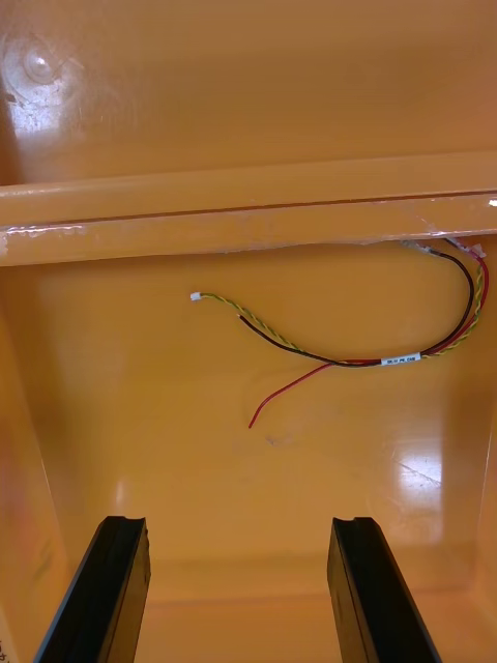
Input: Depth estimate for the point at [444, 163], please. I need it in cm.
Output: 16.0
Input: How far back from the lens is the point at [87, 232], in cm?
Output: 16.7
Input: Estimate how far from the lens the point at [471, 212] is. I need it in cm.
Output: 16.5
